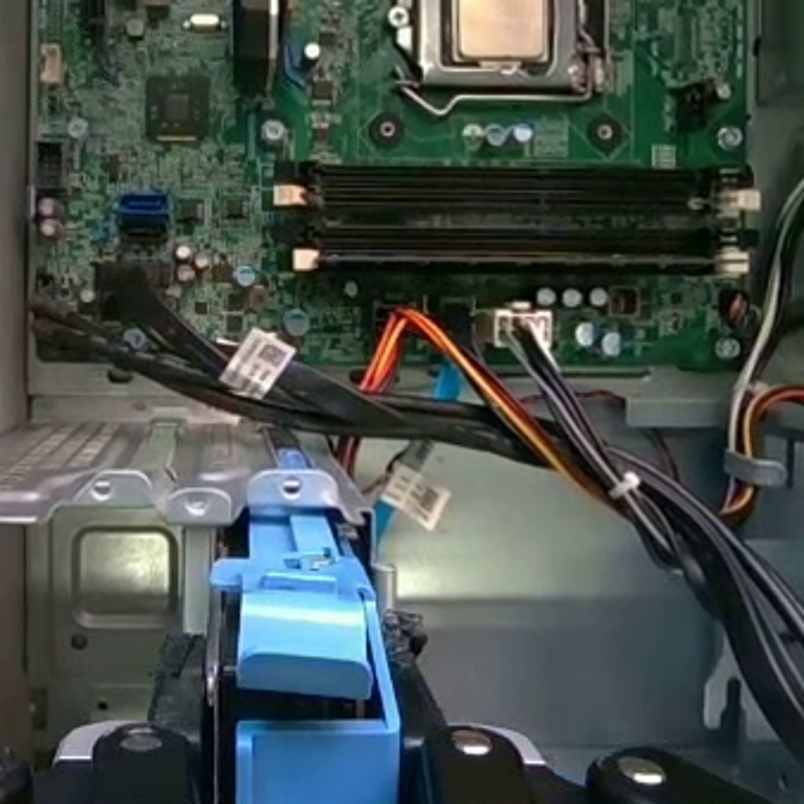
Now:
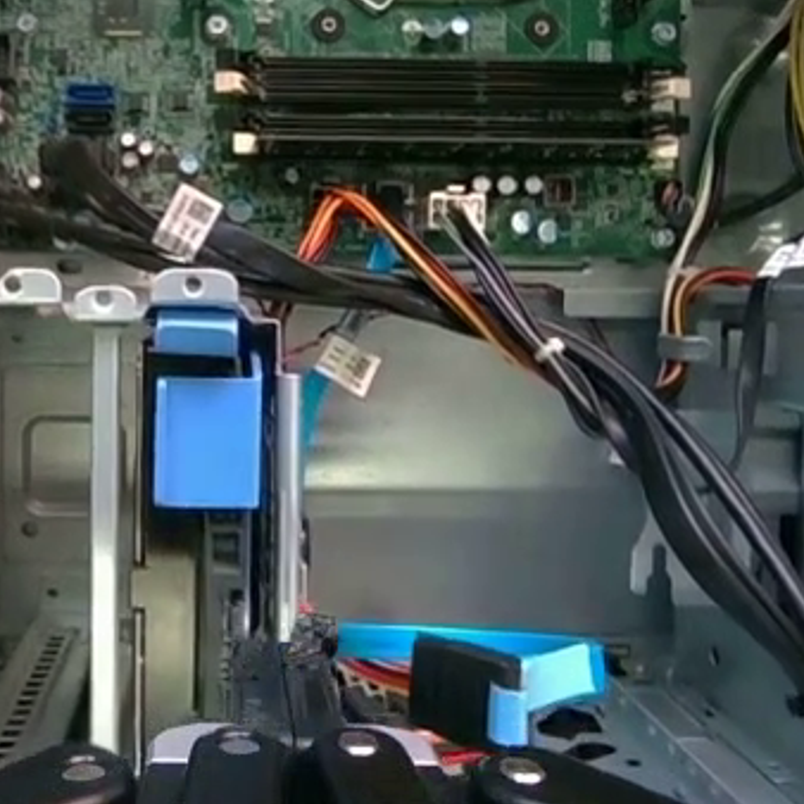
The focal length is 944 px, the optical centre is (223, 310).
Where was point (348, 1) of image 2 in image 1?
[407, 105]
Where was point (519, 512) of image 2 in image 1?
[577, 622]
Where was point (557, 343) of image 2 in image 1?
[633, 479]
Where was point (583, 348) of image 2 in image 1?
[659, 481]
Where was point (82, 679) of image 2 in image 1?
out of view
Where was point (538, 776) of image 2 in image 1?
on the gripper
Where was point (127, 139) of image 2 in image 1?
[182, 251]
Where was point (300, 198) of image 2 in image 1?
[358, 309]
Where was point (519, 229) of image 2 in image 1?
[583, 341]
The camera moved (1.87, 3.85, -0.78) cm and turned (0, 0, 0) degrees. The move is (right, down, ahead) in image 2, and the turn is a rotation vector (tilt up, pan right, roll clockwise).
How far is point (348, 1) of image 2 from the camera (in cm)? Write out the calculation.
Match in image 1: (407, 105)
Lens distortion: small
Corrected for the turn = (407, 105) rotated by (0, 0, 0) degrees = (407, 105)
Disparity in y = 105 - 1 = 104 px
Pixels from centre = 105 - 310 = -205 px
Depth = (focal length * move down - pixels from centre * move ahead) / disparity = (944 * 3.85 - (-205) * (-0.78)) / 104 = (3634.4 - 159.9) / 104 = 3474.5 / 104 = 33.4 cm
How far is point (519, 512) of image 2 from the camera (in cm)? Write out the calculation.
Match in image 1: (577, 622)
Lens distortion: small
Corrected for the turn = (577, 622) rotated by (0, 0, 0) degrees = (577, 622)
Disparity in y = 622 - 512 = 110 px
Pixels from centre = 622 - 310 = 312 px
Depth = (focal length * move down - pixels from centre * move ahead) / disparity = (944 * 3.85 - 312 * (-0.78)) / 110 = (3634.4 - (-243.36)) / 110 = 3877.76 / 110 = 35.3 cm
